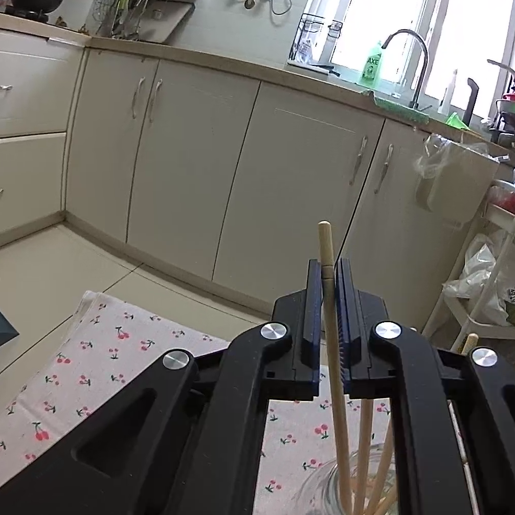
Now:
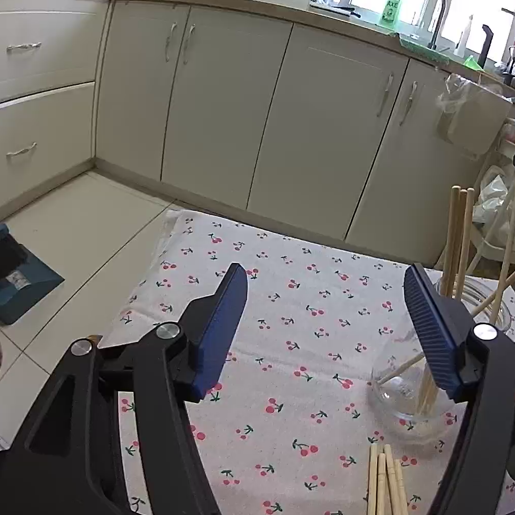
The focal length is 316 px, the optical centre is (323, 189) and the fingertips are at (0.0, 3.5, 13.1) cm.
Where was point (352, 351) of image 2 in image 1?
[260, 491]
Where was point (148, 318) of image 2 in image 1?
[29, 414]
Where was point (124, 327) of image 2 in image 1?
[6, 417]
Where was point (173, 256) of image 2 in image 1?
[70, 349]
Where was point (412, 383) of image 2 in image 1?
out of view
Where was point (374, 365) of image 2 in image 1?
[288, 509]
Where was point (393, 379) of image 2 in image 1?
out of view
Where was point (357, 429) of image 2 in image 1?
out of view
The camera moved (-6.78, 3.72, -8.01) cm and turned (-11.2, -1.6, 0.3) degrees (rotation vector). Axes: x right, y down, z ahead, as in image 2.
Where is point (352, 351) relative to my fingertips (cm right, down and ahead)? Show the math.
In image 1: (260, 491)
Lens distortion: too large to triangulate
Estimated depth ≈ 27.0 cm
Right of the camera ≈ 2.7 cm
Down from the camera ≈ 15.4 cm
From the fingertips = (right, down, depth) - fingertips = (2.7, 15.4, 27.0) - (0.0, 3.5, 13.1) = (2.7, 11.9, 13.9) cm
Between the fingers? no
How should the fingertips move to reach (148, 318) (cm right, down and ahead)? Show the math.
In image 1: (29, 414)
Lens distortion: too large to triangulate
Estimated depth ≈ 22.3 cm
Right of the camera ≈ -15.0 cm
Down from the camera ≈ 11.0 cm
From the fingertips = (right, down, depth) - fingertips = (-15.0, 11.0, 22.3) - (0.0, 3.5, 13.1) = (-15.0, 7.5, 9.2) cm
Between the fingers? no
